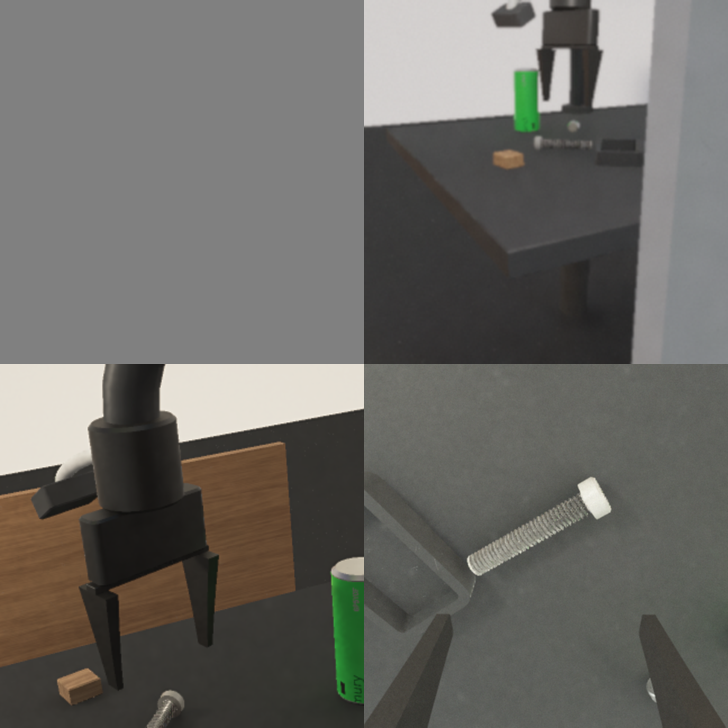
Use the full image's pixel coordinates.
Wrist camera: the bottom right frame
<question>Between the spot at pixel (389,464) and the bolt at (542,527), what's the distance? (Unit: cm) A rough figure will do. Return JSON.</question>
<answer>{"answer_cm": 10}</answer>
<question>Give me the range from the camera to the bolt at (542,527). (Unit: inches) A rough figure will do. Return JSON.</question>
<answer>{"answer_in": 8}</answer>
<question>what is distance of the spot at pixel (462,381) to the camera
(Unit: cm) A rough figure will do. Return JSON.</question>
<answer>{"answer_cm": 19}</answer>
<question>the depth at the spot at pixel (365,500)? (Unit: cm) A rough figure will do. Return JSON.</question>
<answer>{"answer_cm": 20}</answer>
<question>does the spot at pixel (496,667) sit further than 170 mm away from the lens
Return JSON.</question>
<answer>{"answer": true}</answer>
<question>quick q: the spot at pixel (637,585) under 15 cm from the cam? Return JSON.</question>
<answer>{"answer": false}</answer>
